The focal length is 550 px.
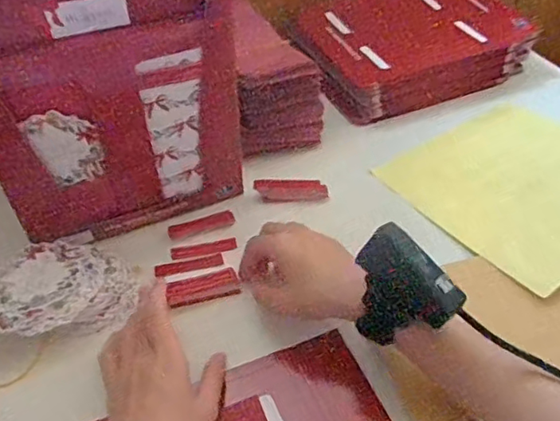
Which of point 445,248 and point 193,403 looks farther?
point 445,248

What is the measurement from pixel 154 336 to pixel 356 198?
0.253 m

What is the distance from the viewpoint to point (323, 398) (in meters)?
0.403

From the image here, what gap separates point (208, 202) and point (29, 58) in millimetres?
202

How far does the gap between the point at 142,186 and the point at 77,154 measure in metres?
0.067

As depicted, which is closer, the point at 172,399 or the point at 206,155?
the point at 172,399

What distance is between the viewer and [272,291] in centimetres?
42.8

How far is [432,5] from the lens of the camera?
742 mm

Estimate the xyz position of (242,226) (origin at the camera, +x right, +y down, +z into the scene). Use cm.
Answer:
(-3.6, 1.5, 52.8)

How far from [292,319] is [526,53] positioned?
0.524 meters

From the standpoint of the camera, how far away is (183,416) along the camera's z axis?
0.368 meters

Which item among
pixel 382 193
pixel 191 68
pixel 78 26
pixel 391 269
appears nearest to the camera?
pixel 391 269

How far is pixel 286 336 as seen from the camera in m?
0.418

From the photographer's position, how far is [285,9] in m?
0.722

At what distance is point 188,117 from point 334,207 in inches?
6.60

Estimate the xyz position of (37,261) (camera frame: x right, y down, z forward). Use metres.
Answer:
(-0.198, 0.042, 0.456)

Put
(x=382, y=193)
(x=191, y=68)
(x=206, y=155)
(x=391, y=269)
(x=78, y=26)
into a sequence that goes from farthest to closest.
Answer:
(x=382, y=193), (x=206, y=155), (x=191, y=68), (x=78, y=26), (x=391, y=269)

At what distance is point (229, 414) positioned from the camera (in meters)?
0.396

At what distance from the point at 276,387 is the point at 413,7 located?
22.01 inches

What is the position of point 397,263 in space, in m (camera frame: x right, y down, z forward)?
(0.075, 0.034, 0.352)

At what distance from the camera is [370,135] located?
634 mm

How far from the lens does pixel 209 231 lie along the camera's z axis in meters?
0.527

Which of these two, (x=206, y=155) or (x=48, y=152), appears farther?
(x=206, y=155)
